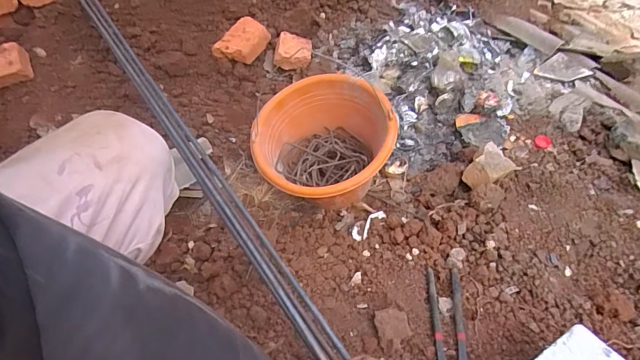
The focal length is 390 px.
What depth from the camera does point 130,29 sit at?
90.3 cm

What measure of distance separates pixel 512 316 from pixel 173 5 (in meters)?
0.956

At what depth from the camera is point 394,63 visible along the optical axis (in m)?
0.916

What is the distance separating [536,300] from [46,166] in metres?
0.659

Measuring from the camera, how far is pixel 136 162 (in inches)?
15.21

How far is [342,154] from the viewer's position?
724mm

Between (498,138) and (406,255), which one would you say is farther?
(498,138)

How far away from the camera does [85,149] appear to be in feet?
1.205

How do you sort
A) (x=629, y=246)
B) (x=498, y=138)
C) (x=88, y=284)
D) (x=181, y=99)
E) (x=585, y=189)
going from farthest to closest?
(x=181, y=99)
(x=498, y=138)
(x=585, y=189)
(x=629, y=246)
(x=88, y=284)

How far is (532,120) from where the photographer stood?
0.857 metres

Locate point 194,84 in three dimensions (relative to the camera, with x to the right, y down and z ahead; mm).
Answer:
(-293, -223, 909)

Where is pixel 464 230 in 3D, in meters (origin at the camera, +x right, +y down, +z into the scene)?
(0.255, 0.088, 0.688)

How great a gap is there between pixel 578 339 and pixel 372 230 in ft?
1.150

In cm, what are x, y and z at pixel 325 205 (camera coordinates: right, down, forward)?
(1.0, 4.9, 74.0)

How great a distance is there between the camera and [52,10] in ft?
2.947

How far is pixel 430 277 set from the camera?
632 mm

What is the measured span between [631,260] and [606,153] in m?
0.251

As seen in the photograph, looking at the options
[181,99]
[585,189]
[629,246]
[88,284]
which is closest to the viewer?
[88,284]

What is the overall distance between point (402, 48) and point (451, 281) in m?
0.551

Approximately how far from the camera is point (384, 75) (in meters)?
0.912

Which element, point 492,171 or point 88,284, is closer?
point 88,284

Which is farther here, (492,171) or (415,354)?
(492,171)

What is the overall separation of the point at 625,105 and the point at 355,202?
2.064ft
